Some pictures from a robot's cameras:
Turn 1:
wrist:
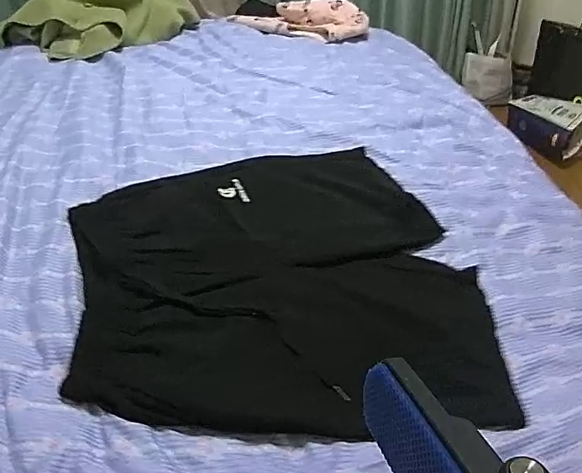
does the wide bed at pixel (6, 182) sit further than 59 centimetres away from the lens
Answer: yes
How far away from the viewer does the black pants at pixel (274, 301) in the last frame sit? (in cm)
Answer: ~61.5 centimetres
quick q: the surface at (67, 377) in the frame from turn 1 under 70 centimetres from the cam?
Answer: yes
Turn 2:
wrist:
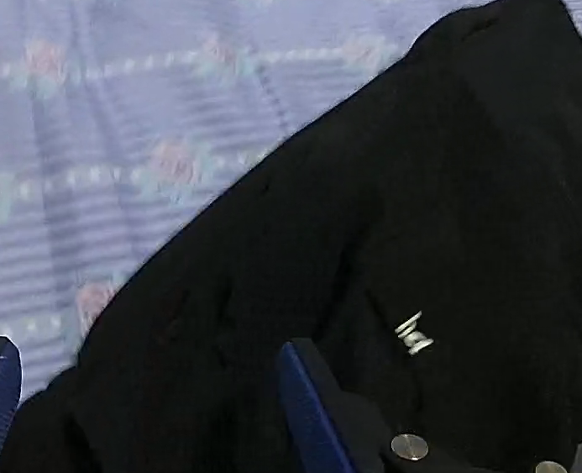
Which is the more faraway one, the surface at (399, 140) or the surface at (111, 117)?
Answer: the surface at (399, 140)
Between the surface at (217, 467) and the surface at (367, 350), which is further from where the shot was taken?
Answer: the surface at (367, 350)
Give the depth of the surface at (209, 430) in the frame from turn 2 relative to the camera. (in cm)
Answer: ~16.5 centimetres
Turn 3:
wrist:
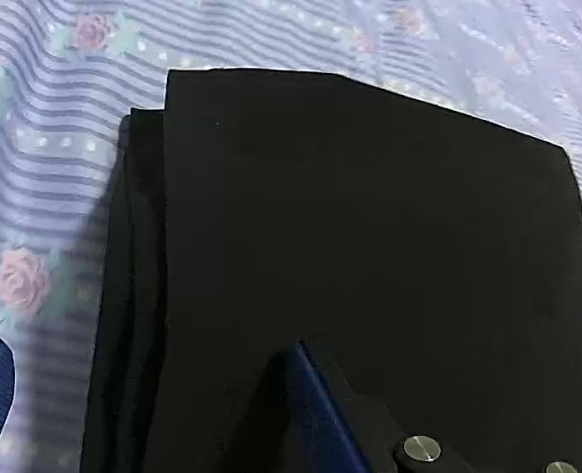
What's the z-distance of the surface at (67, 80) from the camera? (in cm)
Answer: ~16.2 centimetres
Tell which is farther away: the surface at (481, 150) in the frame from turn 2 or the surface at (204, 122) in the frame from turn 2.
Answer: the surface at (481, 150) in the frame from turn 2
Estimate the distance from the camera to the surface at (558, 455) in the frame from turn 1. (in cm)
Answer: ~48.9 centimetres
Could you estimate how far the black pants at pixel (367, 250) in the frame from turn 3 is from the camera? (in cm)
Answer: ~16.0 centimetres
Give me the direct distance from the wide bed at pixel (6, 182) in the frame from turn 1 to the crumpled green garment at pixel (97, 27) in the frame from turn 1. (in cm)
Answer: ~70.6 centimetres
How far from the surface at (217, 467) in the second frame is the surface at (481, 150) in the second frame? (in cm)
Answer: ~20.6 centimetres
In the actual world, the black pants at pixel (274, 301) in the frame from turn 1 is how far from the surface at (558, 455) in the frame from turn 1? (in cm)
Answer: ~39.2 centimetres
